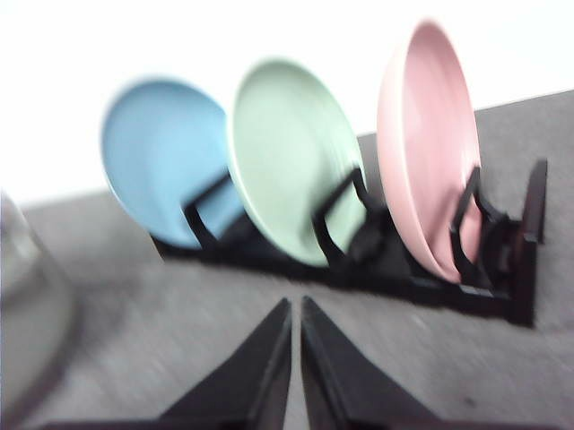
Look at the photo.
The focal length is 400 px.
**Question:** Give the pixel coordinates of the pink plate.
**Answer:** <427, 142>

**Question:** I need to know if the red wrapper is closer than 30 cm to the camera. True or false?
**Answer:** No red wrapper in view.

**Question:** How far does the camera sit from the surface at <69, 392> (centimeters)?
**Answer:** 33.9

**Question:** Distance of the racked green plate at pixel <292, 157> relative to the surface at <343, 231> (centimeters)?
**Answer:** 9.4

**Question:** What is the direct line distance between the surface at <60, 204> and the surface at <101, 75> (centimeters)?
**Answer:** 24.6

